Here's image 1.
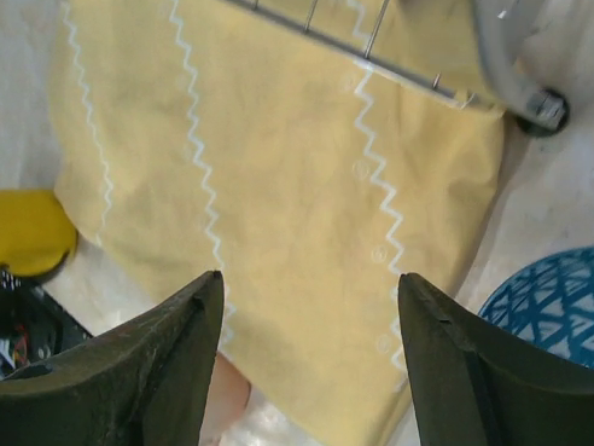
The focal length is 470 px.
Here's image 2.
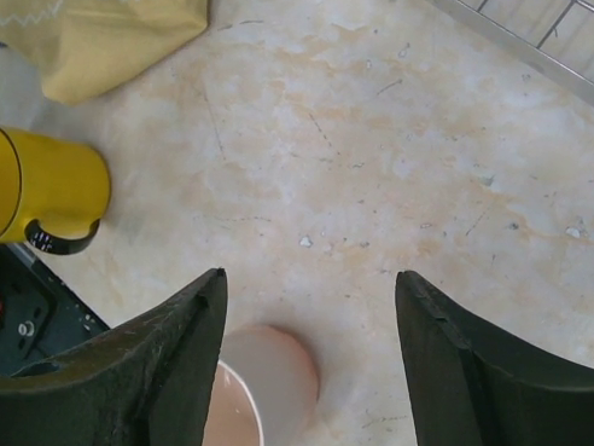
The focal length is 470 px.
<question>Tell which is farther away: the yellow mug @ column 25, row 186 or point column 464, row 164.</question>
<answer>That's the yellow mug @ column 25, row 186.</answer>
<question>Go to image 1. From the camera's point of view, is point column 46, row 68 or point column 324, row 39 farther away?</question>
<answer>Point column 46, row 68 is farther.</answer>
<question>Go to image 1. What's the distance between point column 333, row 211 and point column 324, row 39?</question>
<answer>Best guess: 10 cm.</answer>
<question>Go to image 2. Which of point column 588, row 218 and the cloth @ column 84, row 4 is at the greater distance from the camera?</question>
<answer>the cloth @ column 84, row 4</answer>
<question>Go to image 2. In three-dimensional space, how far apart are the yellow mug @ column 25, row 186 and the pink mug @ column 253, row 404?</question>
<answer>Roughly 22 cm.</answer>
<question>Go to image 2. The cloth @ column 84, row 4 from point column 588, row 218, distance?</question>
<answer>roughly 42 cm</answer>
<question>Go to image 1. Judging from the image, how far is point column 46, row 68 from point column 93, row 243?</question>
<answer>~19 cm</answer>
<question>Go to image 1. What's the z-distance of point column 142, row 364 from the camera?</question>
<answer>I'd estimate 8 cm.</answer>
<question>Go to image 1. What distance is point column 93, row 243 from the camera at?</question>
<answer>The camera is 42 cm from point column 93, row 243.</answer>
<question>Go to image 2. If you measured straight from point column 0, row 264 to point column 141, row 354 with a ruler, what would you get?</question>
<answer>About 45 cm, straight-line.</answer>
